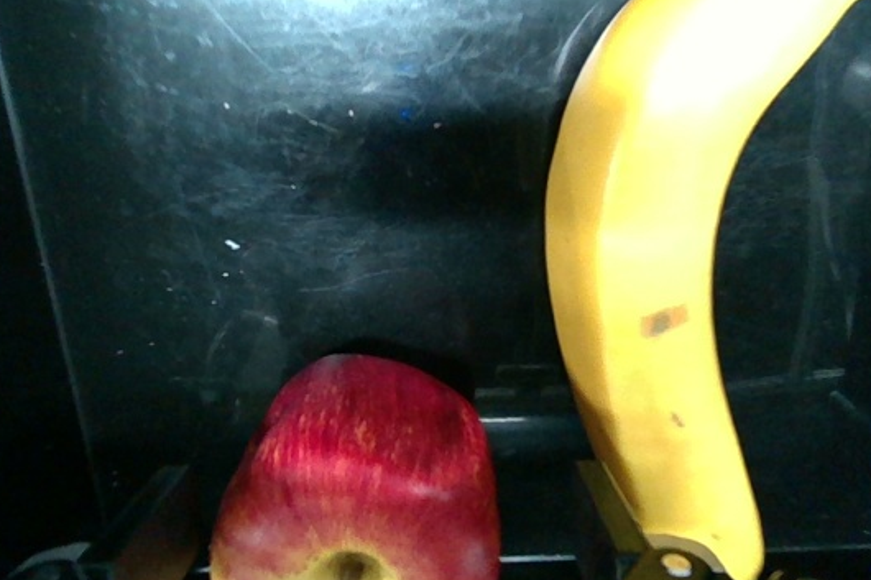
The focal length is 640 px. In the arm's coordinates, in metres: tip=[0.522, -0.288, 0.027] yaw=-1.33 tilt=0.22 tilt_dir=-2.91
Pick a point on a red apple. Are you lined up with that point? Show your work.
Red apple: at (354, 510)
Spot straight below the gripper: (387, 477)
Error right in the image ≈ -0.005 m
Error up in the image ≈ 0.014 m (measured in the arm's xy plane; from this camera angle, the point appears below the landing spot)
Image right, in the arm's axes = (cos(yaw), sin(yaw)) = (cos(-1.33), sin(-1.33)) = (0.238, -0.971)
Image up, in the arm's axes = (-sin(yaw), cos(yaw)) = (0.971, 0.238)
Move = error right × image right + error up × image up = -0.005 × (0.238, -0.971) + 0.014 × (0.971, 0.238) = (0.012, 0.008) m
New position = tip + move = (0.522, -0.288) + (0.012, 0.008) = (0.534, -0.280) m
Distance to move = √(0.012² + 0.008²) = 0.014 m
Lined up (within 0.02 m)? 0.014 < 0.02, so yes
